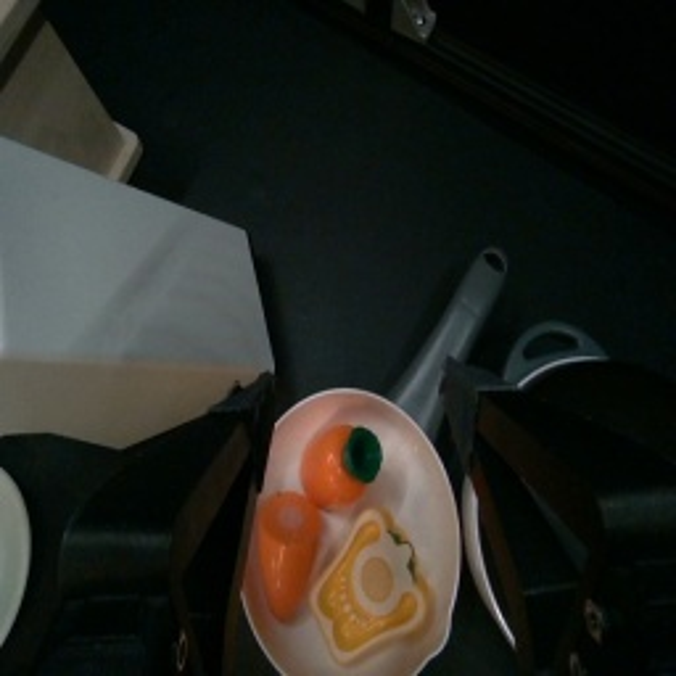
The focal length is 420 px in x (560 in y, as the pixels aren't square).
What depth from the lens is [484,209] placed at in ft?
0.924

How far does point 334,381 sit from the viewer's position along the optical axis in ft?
0.844

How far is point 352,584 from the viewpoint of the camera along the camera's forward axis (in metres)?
0.207

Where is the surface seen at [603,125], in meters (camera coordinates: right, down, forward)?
(0.183, -0.110, 0.286)

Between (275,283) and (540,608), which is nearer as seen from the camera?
(540,608)

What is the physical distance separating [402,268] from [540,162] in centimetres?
11.6

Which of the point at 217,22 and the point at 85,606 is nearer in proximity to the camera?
the point at 85,606

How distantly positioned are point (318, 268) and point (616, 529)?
225 millimetres

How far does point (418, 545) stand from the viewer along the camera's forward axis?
0.207m

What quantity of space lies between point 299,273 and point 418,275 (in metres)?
0.079

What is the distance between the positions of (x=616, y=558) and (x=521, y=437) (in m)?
0.027

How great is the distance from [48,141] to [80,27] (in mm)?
147

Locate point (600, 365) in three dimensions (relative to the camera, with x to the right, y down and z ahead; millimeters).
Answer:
(120, 10, 190)

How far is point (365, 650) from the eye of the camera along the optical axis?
202mm

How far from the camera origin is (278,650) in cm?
20.1

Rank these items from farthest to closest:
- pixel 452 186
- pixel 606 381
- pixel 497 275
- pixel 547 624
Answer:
pixel 452 186
pixel 497 275
pixel 606 381
pixel 547 624

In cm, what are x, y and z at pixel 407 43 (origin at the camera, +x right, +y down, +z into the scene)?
(5.2, -16.9, 31.8)

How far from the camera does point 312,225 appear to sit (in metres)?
0.288

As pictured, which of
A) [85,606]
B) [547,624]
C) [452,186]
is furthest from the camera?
[452,186]

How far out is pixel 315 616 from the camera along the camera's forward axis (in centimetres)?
21.2

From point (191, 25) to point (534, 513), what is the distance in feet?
1.243

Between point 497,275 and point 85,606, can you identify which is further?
point 497,275

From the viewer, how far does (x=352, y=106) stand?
0.313 meters
